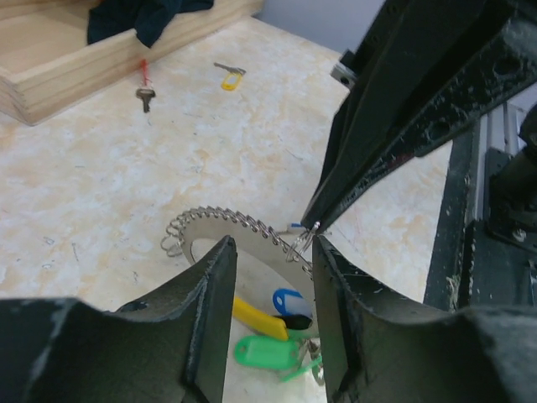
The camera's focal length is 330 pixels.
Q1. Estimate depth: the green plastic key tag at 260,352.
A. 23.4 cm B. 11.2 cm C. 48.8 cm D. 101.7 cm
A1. A

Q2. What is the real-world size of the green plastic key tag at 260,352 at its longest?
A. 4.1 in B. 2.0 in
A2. B

